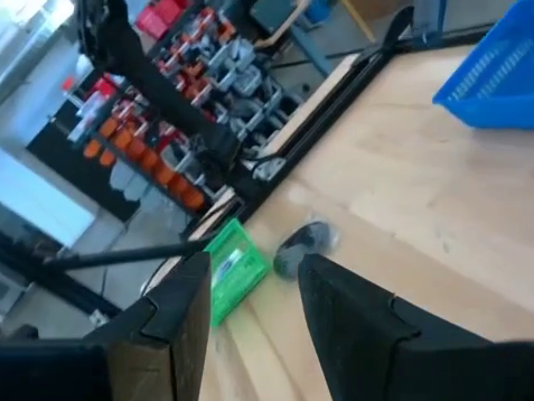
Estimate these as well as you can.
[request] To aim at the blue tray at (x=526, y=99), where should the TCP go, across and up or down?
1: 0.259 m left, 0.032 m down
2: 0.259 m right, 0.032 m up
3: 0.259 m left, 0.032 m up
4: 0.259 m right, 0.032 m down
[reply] 2
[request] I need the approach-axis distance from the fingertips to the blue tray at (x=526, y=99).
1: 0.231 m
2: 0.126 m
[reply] 1
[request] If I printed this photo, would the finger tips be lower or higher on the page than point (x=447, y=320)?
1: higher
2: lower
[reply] 1
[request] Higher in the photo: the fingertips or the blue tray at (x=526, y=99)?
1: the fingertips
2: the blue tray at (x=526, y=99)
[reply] 2
